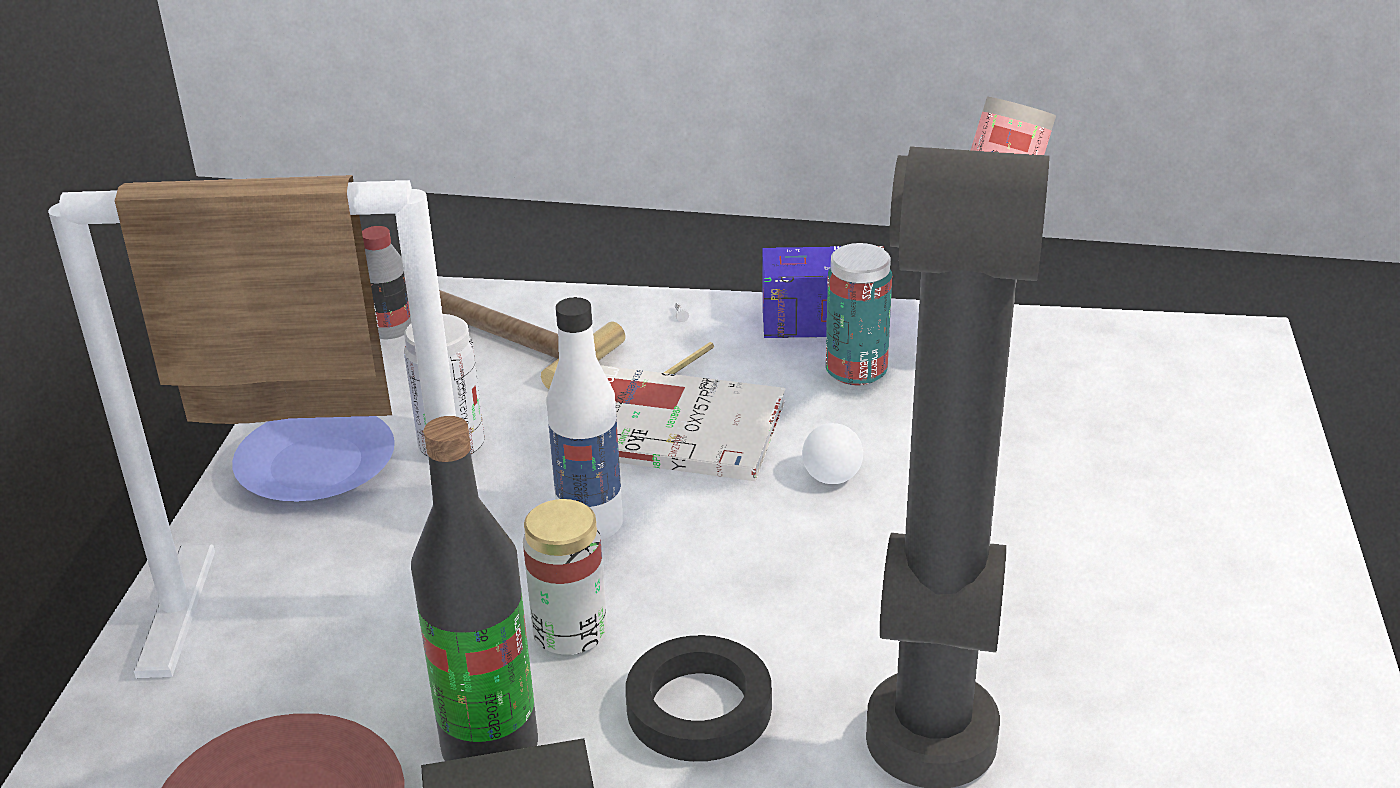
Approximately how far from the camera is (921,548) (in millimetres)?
1105

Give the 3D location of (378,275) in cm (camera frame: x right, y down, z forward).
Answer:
(-34.1, -12.6, 170.3)

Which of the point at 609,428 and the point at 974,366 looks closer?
the point at 974,366

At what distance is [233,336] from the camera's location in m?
1.209

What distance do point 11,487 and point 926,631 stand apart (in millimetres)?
882

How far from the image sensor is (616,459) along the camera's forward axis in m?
1.427

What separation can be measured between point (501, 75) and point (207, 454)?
2.147m

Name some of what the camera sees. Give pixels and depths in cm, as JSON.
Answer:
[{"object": "ball", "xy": [832, 453], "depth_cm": 147.9}]

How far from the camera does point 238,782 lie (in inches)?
48.02

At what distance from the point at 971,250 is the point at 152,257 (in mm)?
604

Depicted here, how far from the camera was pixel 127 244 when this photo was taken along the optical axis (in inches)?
45.94

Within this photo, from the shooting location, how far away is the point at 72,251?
1172 millimetres

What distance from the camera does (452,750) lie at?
3.989 feet

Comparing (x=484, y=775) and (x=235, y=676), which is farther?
(x=235, y=676)

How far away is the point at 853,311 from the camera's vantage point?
5.236 ft

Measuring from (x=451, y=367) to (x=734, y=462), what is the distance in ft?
0.920

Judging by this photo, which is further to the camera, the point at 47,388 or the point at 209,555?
the point at 47,388

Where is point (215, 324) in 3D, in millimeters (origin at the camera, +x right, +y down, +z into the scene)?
(-363, -52, 1203)
